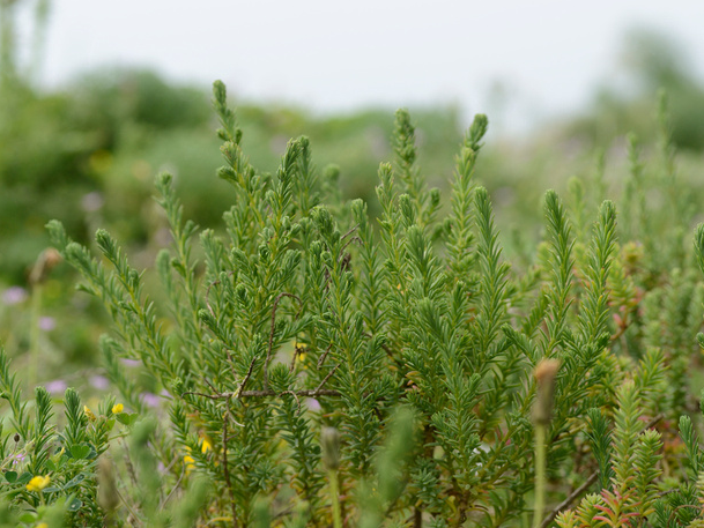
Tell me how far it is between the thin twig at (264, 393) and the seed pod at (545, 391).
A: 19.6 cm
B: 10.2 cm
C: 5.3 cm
B

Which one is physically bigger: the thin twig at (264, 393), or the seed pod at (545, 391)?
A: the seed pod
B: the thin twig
B

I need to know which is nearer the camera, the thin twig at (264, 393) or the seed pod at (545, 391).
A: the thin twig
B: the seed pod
B

